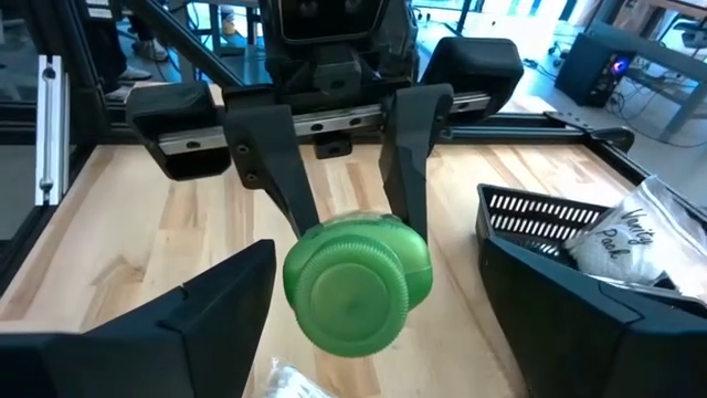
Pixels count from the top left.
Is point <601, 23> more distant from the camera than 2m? yes
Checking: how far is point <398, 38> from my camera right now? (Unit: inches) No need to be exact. 7in
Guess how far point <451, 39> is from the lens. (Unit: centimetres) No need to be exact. 17cm
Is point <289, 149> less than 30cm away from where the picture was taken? yes
